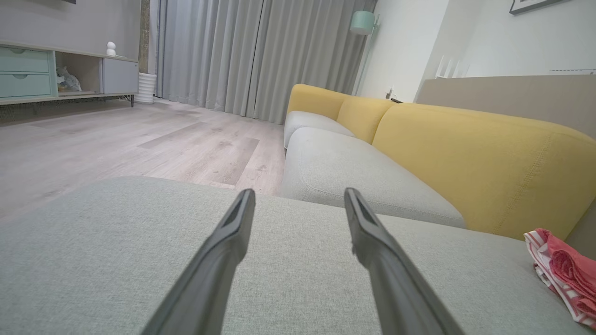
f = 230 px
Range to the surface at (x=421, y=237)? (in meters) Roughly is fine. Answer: It's about 0.41 meters away.
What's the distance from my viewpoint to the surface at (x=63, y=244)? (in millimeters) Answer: About 231 millimeters from the camera.
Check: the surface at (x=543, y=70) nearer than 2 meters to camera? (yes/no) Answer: Yes
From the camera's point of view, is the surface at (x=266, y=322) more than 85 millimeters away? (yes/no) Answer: Yes
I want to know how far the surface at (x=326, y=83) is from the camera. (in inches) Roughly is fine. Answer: Depth: 136 inches.
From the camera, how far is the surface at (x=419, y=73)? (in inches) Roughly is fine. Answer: The depth is 70 inches.
